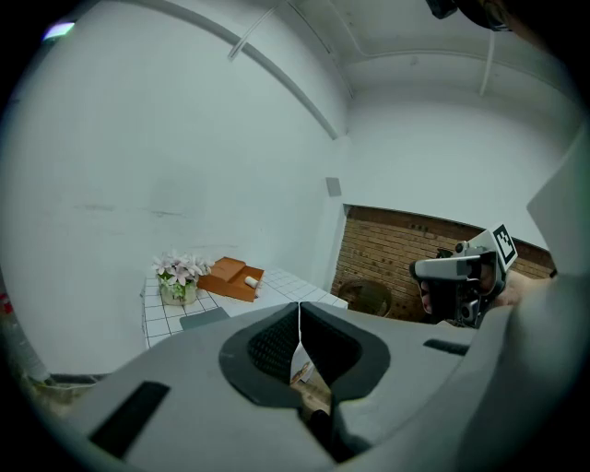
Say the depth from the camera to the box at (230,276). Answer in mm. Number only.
579
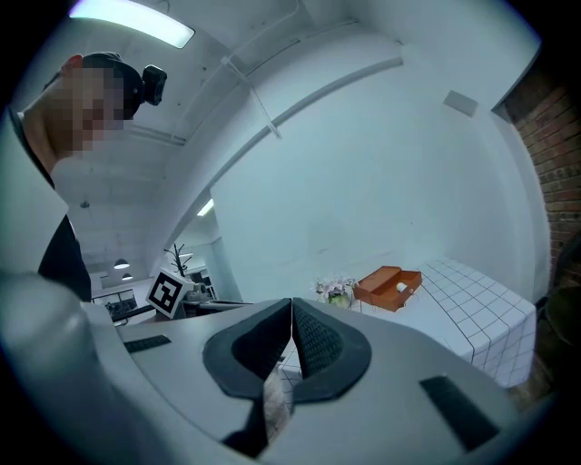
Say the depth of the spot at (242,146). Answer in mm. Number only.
1128
